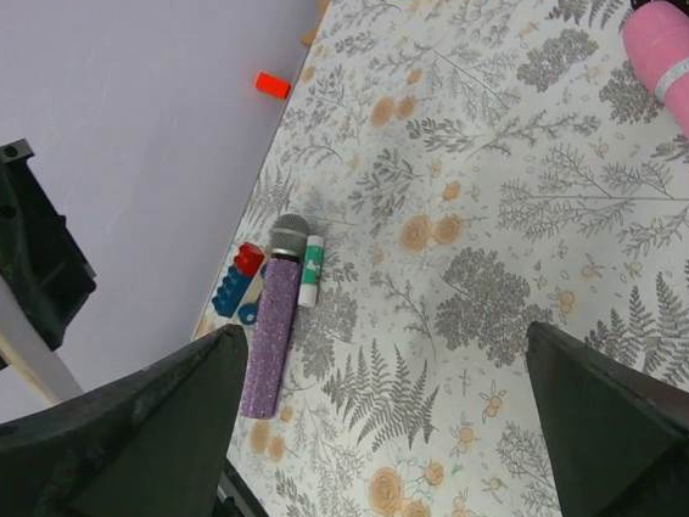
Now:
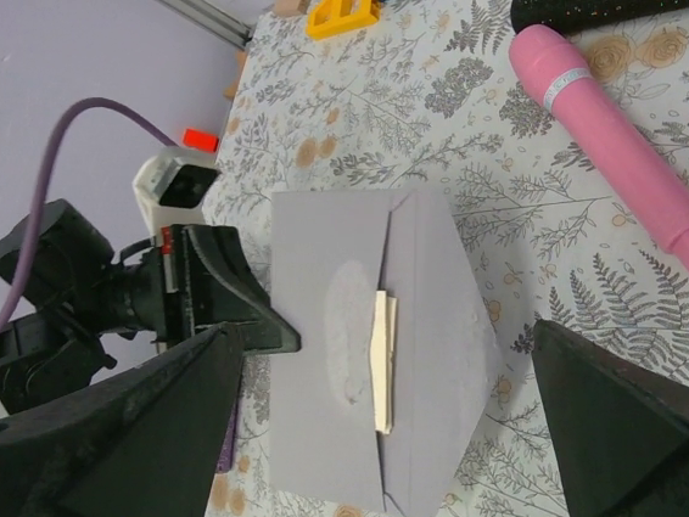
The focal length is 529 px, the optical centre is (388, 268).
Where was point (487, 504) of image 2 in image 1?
[533, 495]
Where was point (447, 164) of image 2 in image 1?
[534, 142]
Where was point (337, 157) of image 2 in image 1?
[415, 120]
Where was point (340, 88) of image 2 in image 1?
[425, 47]
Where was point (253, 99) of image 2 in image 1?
[332, 48]
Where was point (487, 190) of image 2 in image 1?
[575, 175]
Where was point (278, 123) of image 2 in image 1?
[355, 77]
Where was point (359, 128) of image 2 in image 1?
[442, 92]
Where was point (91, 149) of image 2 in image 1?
[167, 83]
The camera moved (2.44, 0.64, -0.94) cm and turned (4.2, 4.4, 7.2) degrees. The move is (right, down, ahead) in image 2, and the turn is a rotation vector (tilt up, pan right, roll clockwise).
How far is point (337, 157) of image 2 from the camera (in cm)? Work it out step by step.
In image 1: (415, 120)
Lens distortion: small
Without the rotation = (415, 120) rotated by (-4.2, -4.4, -7.2) degrees = (358, 161)
Parallax in x = 358 - 337 = 21 px
Pixels from centre = 358 - 388 = -30 px
Depth = (focal length · move right - pixels from centre · move ahead) / parallax = (529 · 2.44 - (-30) · (-0.94)) / 21 = (1290.76 - 28.2) / 21 = 1262.56 / 21 = 60.1 cm
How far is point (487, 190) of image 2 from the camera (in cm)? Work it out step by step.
In image 1: (575, 175)
Lens distortion: small
Without the rotation = (575, 175) rotated by (-4.2, -4.4, -7.2) degrees = (519, 197)
Parallax in x = 519 - 487 = 32 px
Pixels from centre = 519 - 388 = 131 px
Depth = (focal length · move right - pixels from centre · move ahead) / parallax = (529 · 2.44 - 131 · (-0.94)) / 32 = (1290.76 - (-123.14)) / 32 = 1413.9 / 32 = 44.2 cm
